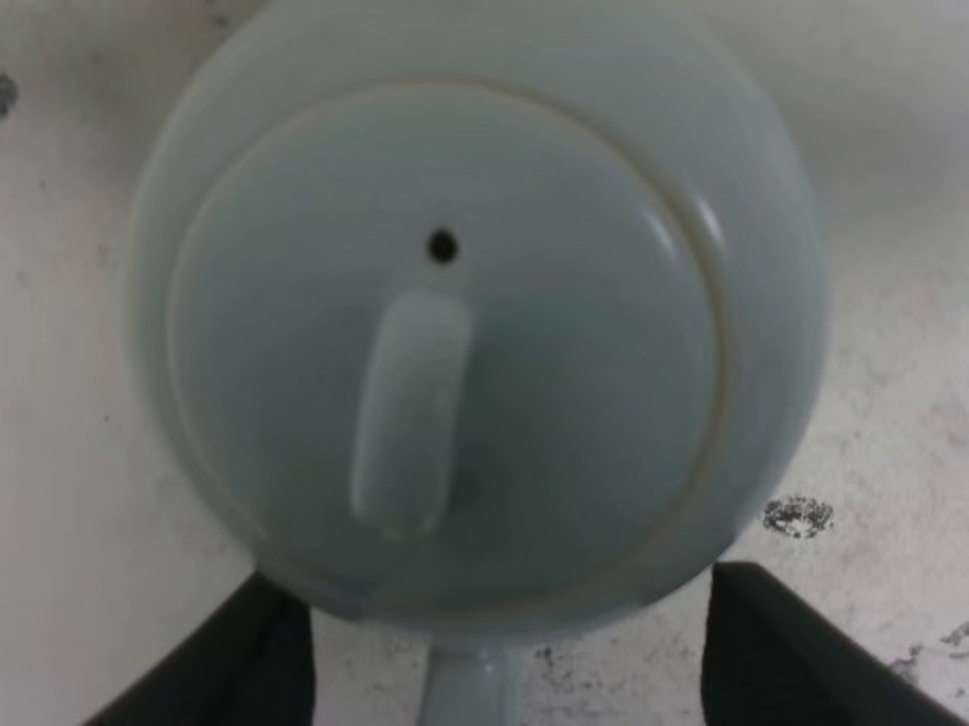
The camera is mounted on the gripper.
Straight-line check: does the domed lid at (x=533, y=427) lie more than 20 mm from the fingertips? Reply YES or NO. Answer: YES
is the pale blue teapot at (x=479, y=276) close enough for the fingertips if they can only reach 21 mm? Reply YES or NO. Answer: NO
